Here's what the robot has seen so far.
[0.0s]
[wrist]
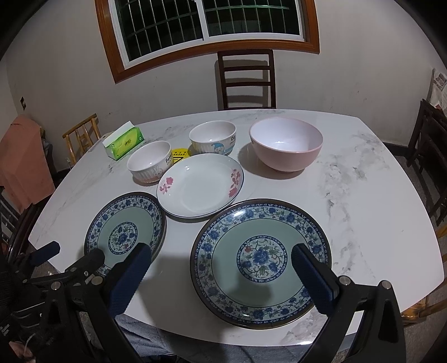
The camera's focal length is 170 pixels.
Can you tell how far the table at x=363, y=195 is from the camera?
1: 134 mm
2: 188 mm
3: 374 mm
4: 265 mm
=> 4
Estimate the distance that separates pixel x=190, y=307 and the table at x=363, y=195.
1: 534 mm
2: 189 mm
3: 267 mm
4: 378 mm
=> 4
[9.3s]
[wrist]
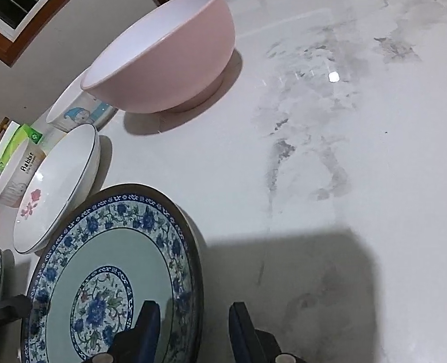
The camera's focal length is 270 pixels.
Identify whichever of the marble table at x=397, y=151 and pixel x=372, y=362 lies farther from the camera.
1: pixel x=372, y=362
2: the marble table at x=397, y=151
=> 2
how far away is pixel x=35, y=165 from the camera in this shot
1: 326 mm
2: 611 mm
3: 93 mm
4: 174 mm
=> 1
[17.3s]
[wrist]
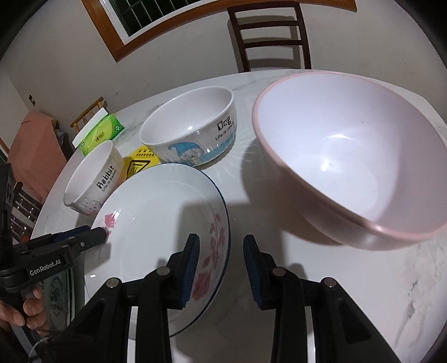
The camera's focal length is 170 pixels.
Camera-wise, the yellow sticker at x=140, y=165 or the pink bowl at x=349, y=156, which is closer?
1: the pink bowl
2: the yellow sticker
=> 1
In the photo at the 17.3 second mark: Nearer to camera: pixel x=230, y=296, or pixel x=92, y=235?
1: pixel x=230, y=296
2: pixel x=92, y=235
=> 1
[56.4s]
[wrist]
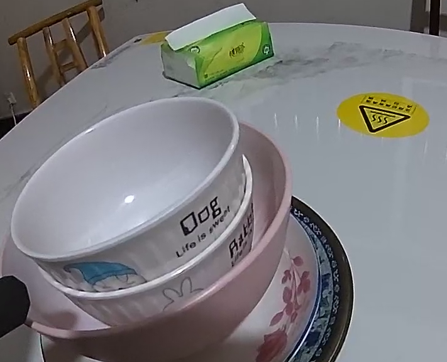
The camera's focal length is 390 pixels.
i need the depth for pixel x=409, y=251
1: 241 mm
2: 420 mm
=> 1
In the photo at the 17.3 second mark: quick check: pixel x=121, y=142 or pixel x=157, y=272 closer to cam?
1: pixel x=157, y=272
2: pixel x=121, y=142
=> 1
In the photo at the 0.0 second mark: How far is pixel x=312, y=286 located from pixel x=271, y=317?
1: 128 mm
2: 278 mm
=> 1
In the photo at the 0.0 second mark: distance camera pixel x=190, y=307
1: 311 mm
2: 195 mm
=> 2
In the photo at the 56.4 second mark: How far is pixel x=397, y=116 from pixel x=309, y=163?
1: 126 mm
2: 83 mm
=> 1
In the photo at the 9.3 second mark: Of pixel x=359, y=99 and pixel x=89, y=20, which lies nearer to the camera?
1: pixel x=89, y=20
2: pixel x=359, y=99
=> 2
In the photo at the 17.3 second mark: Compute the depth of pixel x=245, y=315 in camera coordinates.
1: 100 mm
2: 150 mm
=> 1
